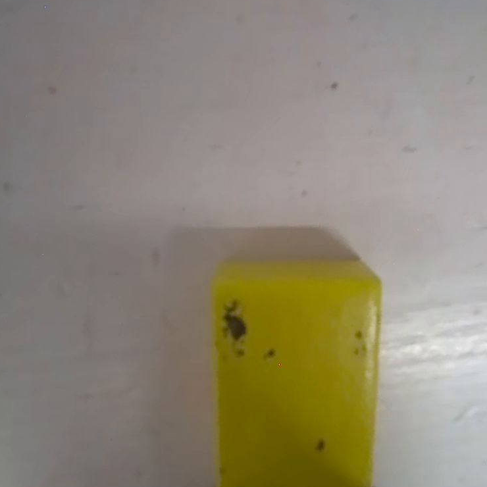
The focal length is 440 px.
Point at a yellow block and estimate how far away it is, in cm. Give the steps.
Pixel: (293, 314)
Edges: (220, 462), (372, 462)
Size in the image = 372 - 220 = 152 px
Actual size ≈ 2.6 cm
Depth = focal length × actual size / size in the image = 440 × 2.6 / 152 = 7.5 cm
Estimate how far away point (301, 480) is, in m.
0.077
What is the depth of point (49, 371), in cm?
8.6
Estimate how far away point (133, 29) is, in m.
0.074
